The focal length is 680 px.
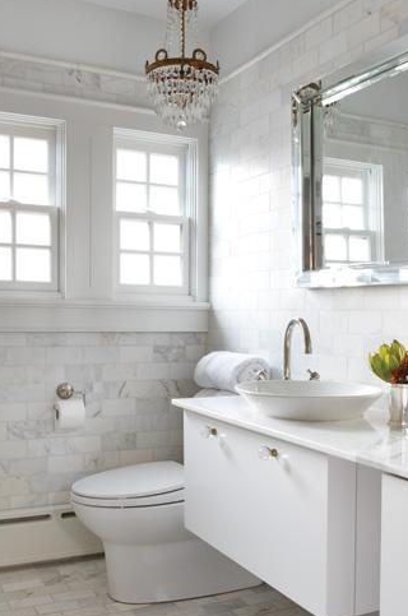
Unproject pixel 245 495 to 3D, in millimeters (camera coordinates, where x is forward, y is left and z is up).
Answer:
(2136, -131, -593)

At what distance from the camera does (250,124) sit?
3.22 m

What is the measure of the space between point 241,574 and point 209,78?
205 cm

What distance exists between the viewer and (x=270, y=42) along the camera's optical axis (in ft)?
10.1

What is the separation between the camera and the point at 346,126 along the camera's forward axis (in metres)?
2.53

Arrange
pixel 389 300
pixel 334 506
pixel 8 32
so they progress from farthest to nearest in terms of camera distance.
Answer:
pixel 8 32 > pixel 389 300 > pixel 334 506

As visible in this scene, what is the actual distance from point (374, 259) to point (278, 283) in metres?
0.64

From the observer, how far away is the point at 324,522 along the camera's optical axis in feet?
5.69

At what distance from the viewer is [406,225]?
2233 millimetres

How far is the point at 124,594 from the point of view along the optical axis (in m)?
2.74

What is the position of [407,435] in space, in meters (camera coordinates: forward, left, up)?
(1.85, -0.56, -0.35)

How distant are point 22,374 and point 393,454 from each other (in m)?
2.03

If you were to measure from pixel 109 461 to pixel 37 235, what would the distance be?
114cm

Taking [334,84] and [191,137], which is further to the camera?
[191,137]

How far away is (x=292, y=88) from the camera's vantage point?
9.46 feet

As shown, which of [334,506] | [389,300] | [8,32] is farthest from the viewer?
[8,32]

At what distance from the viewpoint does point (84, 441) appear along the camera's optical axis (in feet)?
10.8

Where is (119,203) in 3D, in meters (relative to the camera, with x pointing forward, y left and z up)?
(3.46, 0.42, 0.52)

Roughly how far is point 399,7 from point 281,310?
1225mm

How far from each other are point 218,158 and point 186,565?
1.97 meters

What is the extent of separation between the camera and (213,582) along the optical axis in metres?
2.82

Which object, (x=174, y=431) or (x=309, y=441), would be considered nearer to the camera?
(x=309, y=441)

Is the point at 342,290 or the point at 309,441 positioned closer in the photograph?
the point at 309,441
